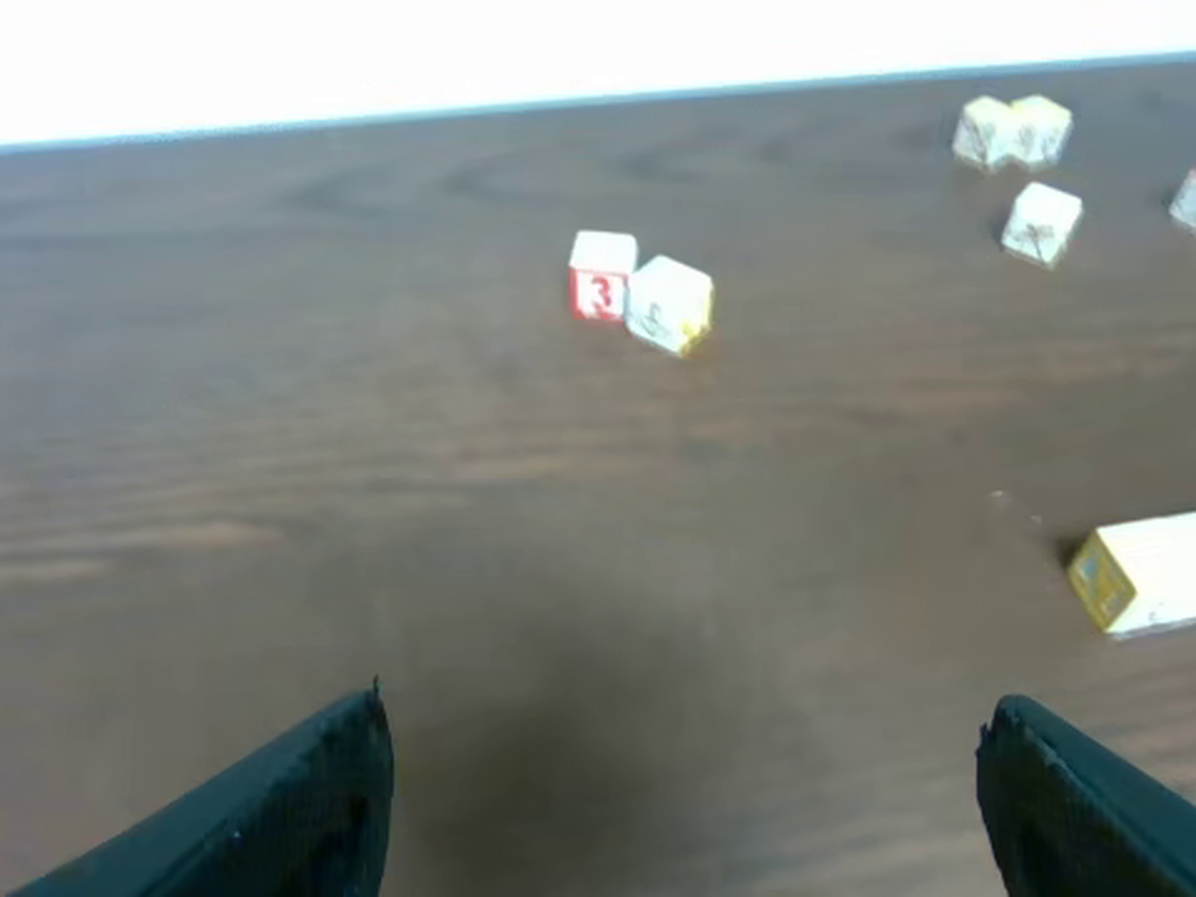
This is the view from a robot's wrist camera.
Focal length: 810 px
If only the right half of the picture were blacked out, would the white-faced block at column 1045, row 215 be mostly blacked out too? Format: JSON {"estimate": "yes"}
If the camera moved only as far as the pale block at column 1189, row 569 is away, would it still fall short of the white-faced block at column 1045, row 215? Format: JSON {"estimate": "yes"}
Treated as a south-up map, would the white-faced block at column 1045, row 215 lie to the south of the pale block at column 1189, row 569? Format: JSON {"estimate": "yes"}
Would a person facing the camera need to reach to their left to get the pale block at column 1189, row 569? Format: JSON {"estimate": "yes"}
